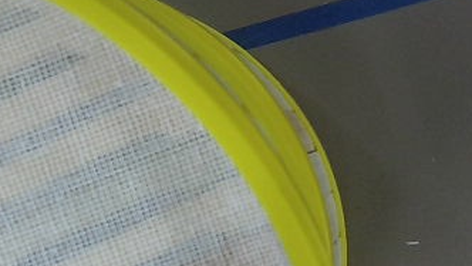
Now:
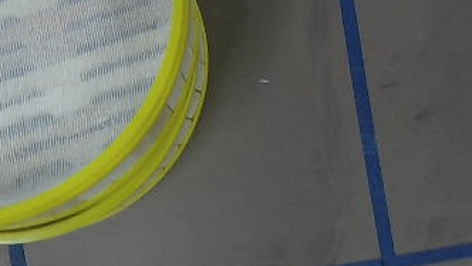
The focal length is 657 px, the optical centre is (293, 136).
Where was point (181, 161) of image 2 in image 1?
out of view
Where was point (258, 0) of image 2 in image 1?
[390, 116]
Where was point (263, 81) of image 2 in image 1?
[411, 245]
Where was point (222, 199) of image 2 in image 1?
out of view
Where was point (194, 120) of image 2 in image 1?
out of view
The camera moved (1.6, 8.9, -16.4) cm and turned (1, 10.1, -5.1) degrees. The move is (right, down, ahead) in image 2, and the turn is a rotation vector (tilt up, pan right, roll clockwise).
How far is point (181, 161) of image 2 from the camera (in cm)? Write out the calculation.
Same point in image 1: out of view, so can't triangulate
Depth by eye ≈ 43.9 cm
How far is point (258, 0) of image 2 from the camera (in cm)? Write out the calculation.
Same point in image 1: (390, 116)
Lens distortion: small
With the camera's turn undone = (390, 116) rotated by (-1, -10.1, 5.1) degrees = (274, 131)
Parallax in y = 131 - 0 = 131 px
Pixels from centre = 131 - 136 = -5 px
Depth = (focal length · move down - pixels from centre · move ahead) / parallax = (657 · 8.9 - (-5) · (-16.4)) / 131 = (5847.3 - 82) / 131 = 5765.3 / 131 = 44.0 cm
